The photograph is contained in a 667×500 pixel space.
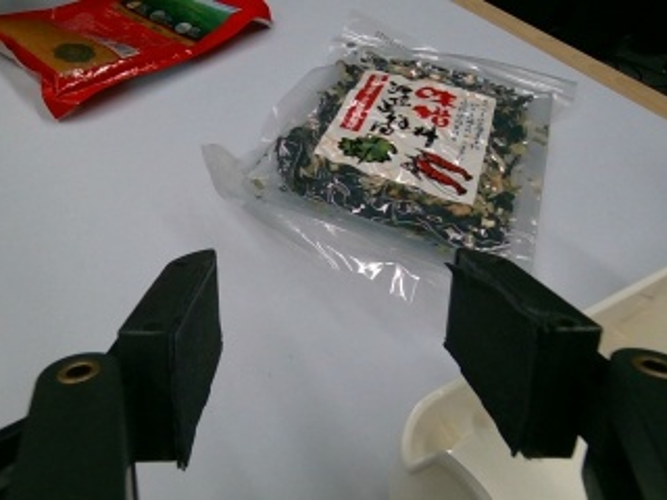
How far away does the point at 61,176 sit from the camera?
270mm

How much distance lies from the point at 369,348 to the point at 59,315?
0.153 m

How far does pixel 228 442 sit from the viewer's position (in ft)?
0.606

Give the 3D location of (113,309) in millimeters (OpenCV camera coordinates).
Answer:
(-110, 30, 217)

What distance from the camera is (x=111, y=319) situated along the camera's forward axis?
21.3 centimetres

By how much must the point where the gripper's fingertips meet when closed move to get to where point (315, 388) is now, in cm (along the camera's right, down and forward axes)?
(-0.7, 5.6, 9.1)

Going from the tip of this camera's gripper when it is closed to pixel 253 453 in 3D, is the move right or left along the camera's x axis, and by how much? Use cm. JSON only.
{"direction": "left", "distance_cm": 3.2}

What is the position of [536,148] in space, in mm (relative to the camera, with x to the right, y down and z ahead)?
(133, -67, 310)

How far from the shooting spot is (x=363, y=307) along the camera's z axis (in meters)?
0.233

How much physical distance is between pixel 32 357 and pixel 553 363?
0.706 ft

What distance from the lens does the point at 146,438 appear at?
7.0 cm

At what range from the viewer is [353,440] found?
0.191 m

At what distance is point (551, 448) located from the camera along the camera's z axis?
7.7cm

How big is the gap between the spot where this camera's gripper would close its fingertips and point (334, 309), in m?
0.120

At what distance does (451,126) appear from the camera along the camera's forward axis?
0.311 meters

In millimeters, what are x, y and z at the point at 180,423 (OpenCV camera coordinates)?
(-24, 28, 70)

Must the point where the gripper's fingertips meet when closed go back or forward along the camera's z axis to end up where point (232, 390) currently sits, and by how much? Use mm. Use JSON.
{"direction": "forward", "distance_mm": 86}

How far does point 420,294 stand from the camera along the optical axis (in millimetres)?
240

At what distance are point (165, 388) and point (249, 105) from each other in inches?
11.74

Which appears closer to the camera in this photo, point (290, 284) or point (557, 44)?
point (290, 284)

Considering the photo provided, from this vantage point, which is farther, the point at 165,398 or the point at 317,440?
the point at 317,440

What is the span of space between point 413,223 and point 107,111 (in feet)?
0.761

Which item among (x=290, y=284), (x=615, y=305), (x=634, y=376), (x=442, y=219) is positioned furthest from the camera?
(x=442, y=219)

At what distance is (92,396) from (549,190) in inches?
11.96

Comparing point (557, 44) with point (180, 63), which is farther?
point (557, 44)

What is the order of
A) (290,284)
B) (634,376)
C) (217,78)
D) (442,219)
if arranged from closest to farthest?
(634,376)
(290,284)
(442,219)
(217,78)
